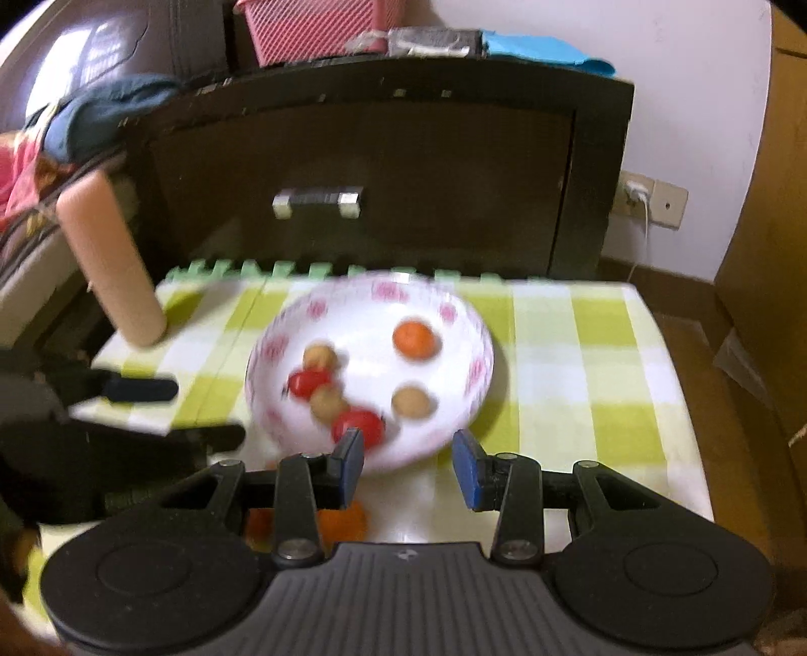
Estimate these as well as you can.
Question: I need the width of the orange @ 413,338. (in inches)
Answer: 1.3 inches.

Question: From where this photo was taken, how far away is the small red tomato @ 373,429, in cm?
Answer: 23.3 centimetres.

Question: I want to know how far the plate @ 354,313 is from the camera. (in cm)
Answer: 33.0 centimetres.

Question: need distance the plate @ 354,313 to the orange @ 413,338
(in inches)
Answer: 2.8 inches.

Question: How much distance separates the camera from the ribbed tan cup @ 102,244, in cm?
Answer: 24.5 centimetres.

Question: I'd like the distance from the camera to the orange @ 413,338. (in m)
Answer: 0.286 metres.

